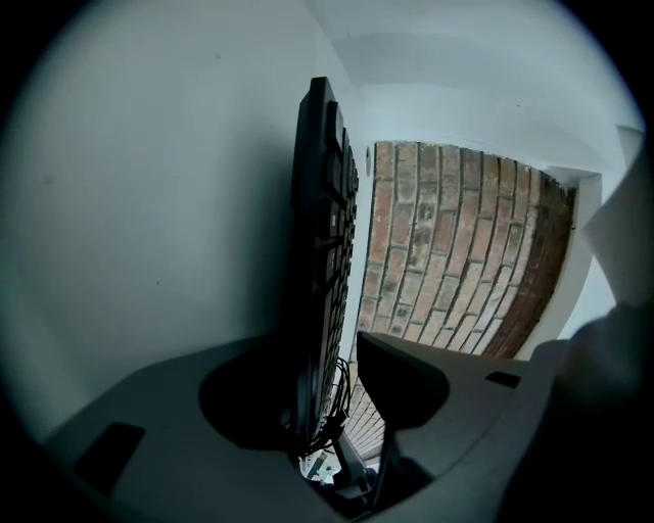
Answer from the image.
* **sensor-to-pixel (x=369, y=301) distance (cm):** 53
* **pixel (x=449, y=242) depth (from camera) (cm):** 38
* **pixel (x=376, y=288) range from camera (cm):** 51
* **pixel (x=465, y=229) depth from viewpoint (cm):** 35
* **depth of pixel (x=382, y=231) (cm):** 44
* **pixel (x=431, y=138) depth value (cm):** 30
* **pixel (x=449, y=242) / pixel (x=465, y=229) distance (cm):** 6
